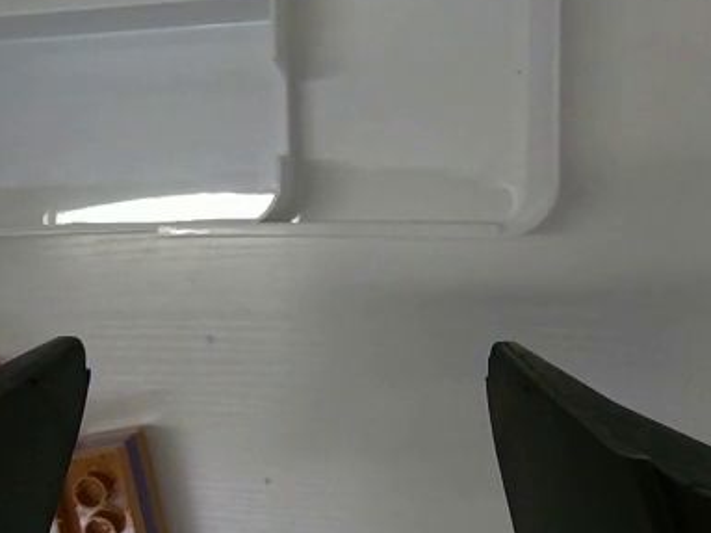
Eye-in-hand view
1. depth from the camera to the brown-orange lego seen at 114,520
10.6 inches.
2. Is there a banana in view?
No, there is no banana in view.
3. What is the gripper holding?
Nothing that can be seen.
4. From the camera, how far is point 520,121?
10.9 inches.
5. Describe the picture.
Two dark gripper fingers are over a pale surface, with a white divided tray at the top and part of an orange-brown toy brick at the lower left.
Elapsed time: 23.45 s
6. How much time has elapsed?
The elapsed time is 23.45 s.
